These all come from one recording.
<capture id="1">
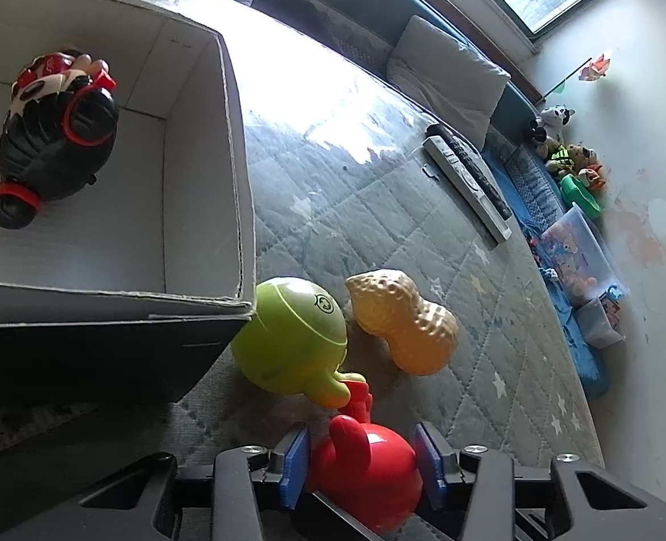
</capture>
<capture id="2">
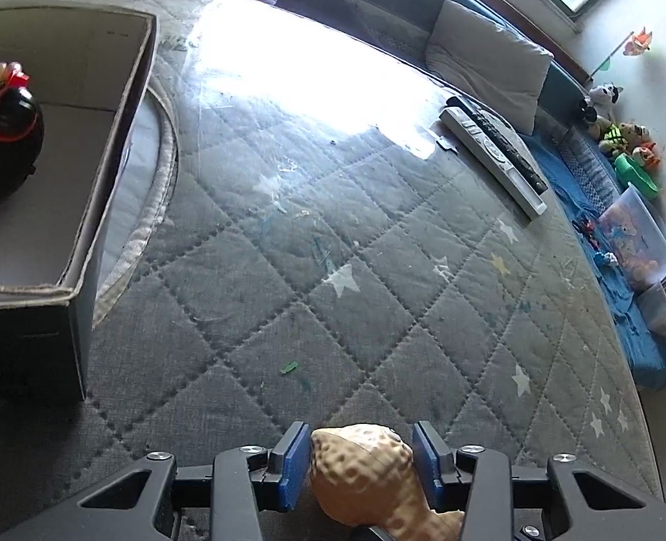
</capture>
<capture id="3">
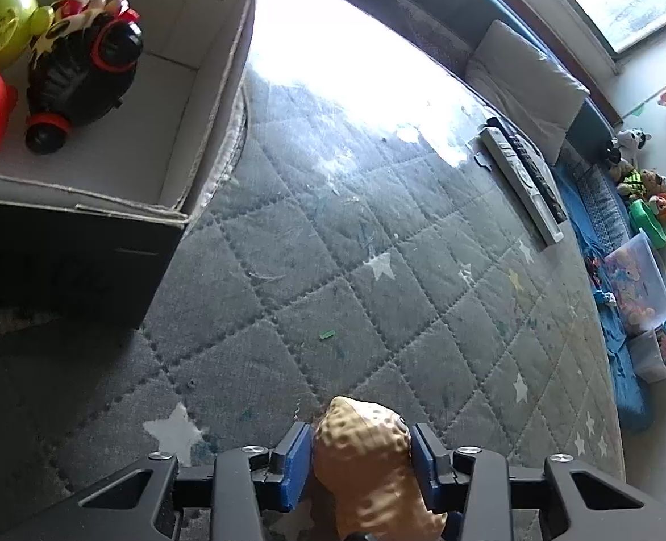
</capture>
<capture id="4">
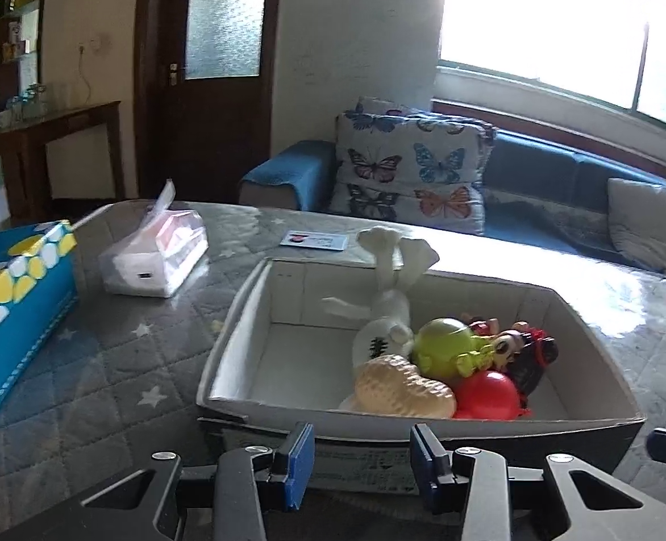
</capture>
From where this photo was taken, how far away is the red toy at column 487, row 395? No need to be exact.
~26 cm.

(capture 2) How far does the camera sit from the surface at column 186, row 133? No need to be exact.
~24 cm.

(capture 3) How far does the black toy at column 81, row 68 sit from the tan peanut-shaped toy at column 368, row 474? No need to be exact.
~19 cm.

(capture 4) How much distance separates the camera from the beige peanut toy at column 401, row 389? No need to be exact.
~26 cm.

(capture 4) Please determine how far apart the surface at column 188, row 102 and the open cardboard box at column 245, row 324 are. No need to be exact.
~237 cm.

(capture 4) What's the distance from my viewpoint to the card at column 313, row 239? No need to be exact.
~59 cm.

